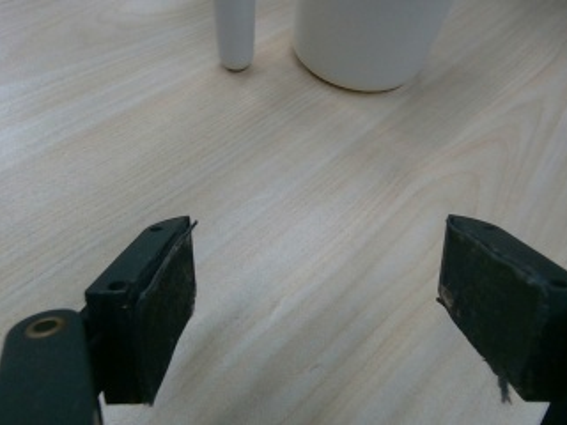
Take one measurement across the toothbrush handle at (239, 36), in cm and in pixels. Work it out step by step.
True size ≈ 1.7 cm
Edge pixels: (217, 36), (254, 36)
Size in the image = 254 - 217 = 37 px
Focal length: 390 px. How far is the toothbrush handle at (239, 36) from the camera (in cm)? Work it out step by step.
Distance = focal length * true size / size in the image = 390 * 1.7 / 37 = 17.9 cm
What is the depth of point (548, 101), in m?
0.209
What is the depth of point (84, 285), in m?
0.124
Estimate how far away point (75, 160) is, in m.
0.152
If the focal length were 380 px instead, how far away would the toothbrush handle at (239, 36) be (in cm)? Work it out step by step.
Distance = focal length * true size / size in the image = 380 * 1.7 / 37 = 17.5 cm
